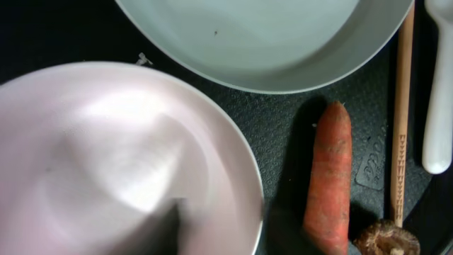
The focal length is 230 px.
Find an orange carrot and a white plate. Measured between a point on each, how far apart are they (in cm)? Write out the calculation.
Orange carrot: at (326, 218), depth: about 13.6 cm
White plate: at (120, 142), depth: about 11.5 cm
Difference across the image: about 12.2 cm
Depth difference = 13.6 - 11.5 = 2.1 cm
Total distance = sqrt(difference across the image^2 + depth difference^2) = sqrt(12.2^2 + 2.1^2) = 12.4 cm
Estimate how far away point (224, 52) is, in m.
0.134
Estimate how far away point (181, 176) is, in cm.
12.1
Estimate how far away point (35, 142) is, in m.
0.098
